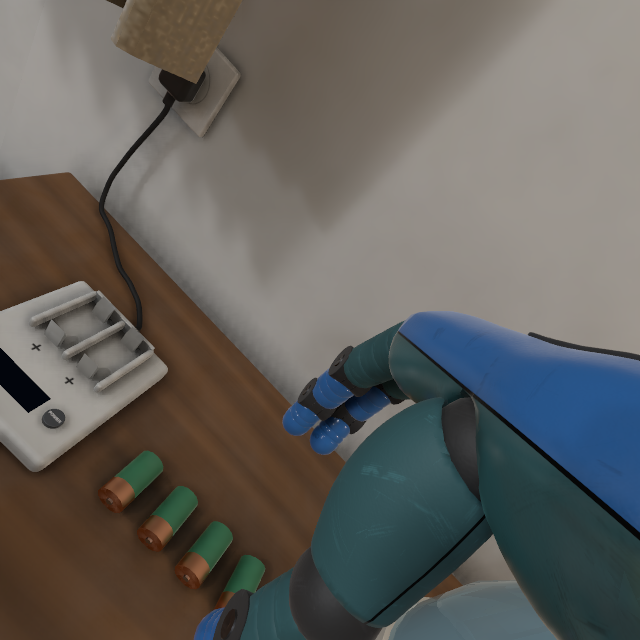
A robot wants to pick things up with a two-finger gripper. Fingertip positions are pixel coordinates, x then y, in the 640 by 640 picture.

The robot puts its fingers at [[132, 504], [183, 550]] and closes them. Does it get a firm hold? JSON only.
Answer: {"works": false, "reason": "blocked"}

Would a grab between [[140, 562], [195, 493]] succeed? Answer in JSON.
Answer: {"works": true}

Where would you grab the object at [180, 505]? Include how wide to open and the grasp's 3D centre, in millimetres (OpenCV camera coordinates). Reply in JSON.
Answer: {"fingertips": [[146, 499], [183, 539]], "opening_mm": 48, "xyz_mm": [-135, 174, 366]}

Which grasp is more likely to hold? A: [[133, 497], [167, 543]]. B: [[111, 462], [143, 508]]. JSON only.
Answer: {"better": "B", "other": "finger_hits_object"}

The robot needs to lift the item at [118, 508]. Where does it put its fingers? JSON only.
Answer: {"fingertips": [[109, 463], [147, 503]]}

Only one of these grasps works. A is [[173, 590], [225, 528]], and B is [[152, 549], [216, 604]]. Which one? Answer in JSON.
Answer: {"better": "A", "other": "blocked"}

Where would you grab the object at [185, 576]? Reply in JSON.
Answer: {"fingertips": [[181, 535], [218, 575]]}

